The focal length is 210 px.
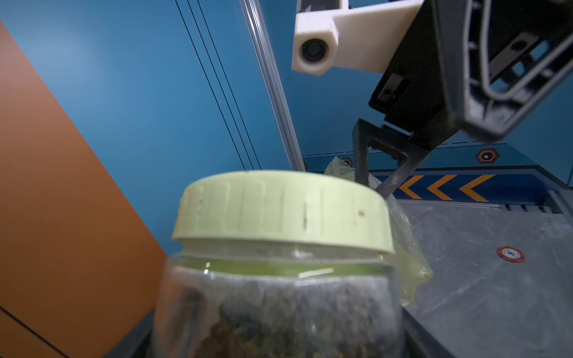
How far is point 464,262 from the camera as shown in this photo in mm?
488

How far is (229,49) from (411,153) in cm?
63.8

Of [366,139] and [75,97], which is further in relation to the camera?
[75,97]

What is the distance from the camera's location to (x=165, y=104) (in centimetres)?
46.8

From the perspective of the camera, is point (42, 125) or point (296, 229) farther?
point (42, 125)

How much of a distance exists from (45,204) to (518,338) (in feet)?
2.627

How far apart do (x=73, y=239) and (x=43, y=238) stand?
0.035 metres

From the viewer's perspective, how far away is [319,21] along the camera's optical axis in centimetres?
13.9

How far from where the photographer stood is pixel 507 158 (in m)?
0.585

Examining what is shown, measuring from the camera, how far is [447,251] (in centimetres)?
52.0

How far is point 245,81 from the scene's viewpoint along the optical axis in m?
0.680

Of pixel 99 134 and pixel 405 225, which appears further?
pixel 99 134

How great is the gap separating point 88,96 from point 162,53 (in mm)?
185

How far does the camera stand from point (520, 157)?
1.875ft

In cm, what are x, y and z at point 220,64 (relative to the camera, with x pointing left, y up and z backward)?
(19.8, 32.0, -59.8)

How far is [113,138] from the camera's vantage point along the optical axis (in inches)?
15.21

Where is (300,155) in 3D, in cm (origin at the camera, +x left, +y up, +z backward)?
(-5.8, 9.8, -90.1)
